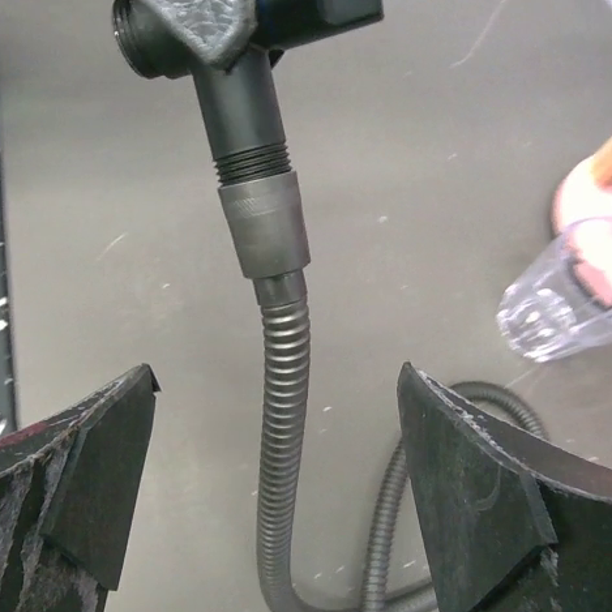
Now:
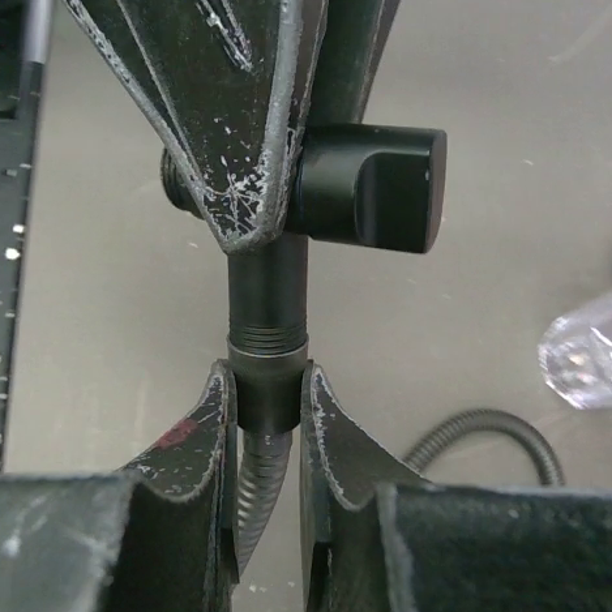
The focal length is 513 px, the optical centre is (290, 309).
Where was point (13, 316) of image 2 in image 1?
[12, 380]
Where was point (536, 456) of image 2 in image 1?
[516, 415]
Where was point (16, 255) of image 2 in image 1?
[4, 325]
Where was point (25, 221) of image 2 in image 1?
[7, 294]
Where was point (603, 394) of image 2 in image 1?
[562, 343]
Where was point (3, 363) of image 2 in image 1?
[9, 425]
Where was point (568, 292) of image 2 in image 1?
[512, 263]
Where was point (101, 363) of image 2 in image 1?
hidden
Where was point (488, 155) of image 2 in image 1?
[415, 158]
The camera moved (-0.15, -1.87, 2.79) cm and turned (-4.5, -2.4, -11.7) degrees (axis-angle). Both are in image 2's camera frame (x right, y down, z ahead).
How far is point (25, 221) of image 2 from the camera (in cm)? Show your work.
Same point in image 1: (7, 294)
Lens distortion: small
Without the rotation = (7, 294) rotated by (4.5, 2.4, 11.7) degrees = (45, 200)
Disparity in y = 200 - 221 = -21 px
Pixels from centre = 200 - 309 = -109 px
Depth = (focal length × move down - pixels from centre × move ahead) / disparity = (513 × (-1.87) - (-109) × 2.79) / (-21) = (-959.31 - (-304.11)) / (-21) = -655.2 / (-21) = 31.2 cm
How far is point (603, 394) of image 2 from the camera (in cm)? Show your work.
Same point in image 1: (562, 343)
Lens distortion: small
Without the rotation = (562, 343) rotated by (4.5, 2.4, 11.7) degrees = (579, 361)
Disparity in y = 361 - 394 = -33 px
Pixels from centre = 361 - 309 = 52 px
Depth = (focal length × move down - pixels from centre × move ahead) / disparity = (513 × (-1.87) - 52 × 2.79) / (-33) = (-959.31 - 145.08) / (-33) = -1104.39 / (-33) = 33.5 cm
